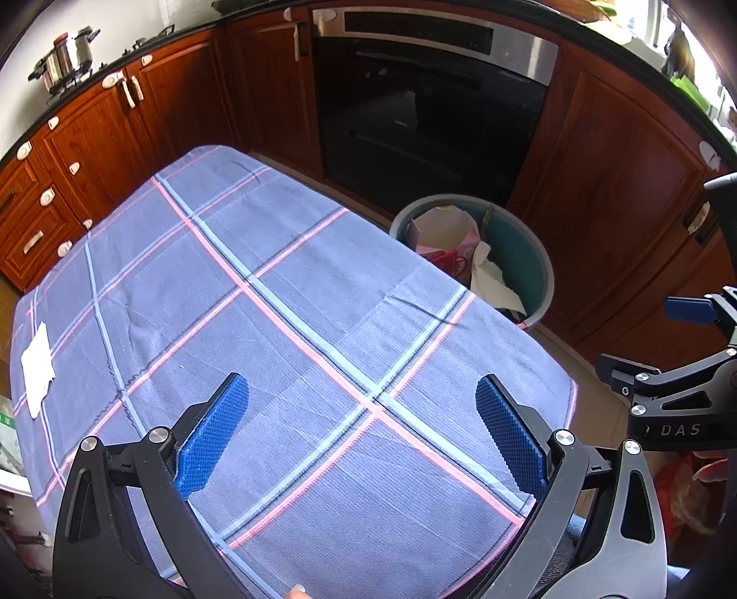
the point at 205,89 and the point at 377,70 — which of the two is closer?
the point at 377,70

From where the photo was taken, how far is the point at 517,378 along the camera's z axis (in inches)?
7.88

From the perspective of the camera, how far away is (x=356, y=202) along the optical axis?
89.6cm

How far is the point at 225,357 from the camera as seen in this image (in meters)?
0.212

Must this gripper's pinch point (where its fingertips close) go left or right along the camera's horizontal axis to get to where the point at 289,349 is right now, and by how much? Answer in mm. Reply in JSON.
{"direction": "left", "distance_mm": 56}

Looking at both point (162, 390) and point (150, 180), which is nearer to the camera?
point (162, 390)

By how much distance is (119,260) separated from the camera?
273mm

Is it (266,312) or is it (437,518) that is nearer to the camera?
(437,518)

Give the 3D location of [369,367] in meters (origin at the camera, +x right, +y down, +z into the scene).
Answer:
(0.007, 0.050, 0.210)

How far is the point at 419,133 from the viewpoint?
21.79 inches

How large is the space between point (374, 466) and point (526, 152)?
546 mm

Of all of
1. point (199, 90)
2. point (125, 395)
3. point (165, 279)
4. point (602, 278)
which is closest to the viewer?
point (125, 395)

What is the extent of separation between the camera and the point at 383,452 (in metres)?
0.176

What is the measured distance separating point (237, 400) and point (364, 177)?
811mm

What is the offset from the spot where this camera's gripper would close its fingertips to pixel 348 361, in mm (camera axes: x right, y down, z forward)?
(-9, 11, 81)

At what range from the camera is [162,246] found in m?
0.281

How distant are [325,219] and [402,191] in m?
0.505

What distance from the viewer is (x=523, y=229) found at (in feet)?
1.186

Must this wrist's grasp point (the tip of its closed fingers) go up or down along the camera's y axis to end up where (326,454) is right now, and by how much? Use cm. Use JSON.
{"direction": "down", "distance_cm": 7.1}

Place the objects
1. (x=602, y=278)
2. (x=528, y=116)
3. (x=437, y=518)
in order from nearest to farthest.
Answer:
(x=437, y=518)
(x=528, y=116)
(x=602, y=278)

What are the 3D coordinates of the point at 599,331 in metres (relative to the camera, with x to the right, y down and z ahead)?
(0.591, 0.077, 0.516)

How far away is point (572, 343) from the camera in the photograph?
2.007ft

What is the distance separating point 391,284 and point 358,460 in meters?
0.147

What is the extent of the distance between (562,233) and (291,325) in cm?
54.9

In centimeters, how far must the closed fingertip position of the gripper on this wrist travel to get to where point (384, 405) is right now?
7.8

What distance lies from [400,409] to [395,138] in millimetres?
634

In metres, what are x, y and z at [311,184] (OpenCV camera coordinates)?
(-0.186, -0.439, 1.005)
